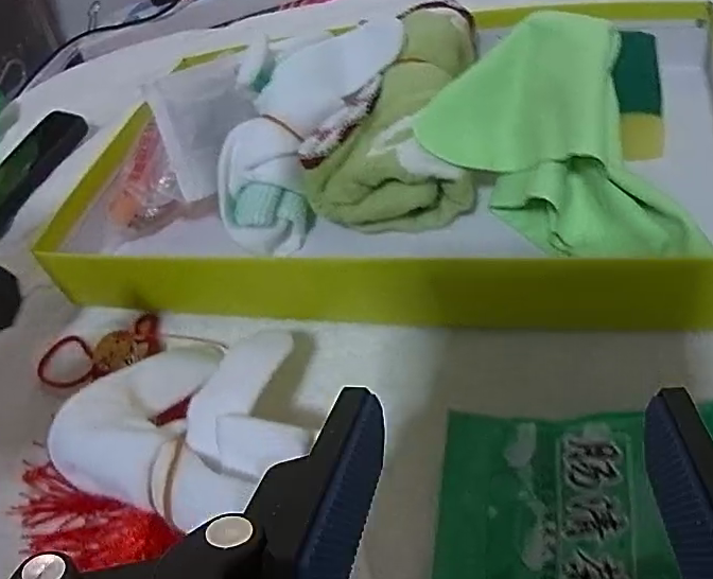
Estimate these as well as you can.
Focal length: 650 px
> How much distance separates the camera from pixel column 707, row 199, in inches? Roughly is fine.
Close to 8 in.
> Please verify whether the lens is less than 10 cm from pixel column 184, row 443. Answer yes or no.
No
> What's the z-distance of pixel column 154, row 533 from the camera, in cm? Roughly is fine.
It's 19 cm away.
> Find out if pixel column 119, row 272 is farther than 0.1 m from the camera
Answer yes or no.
Yes
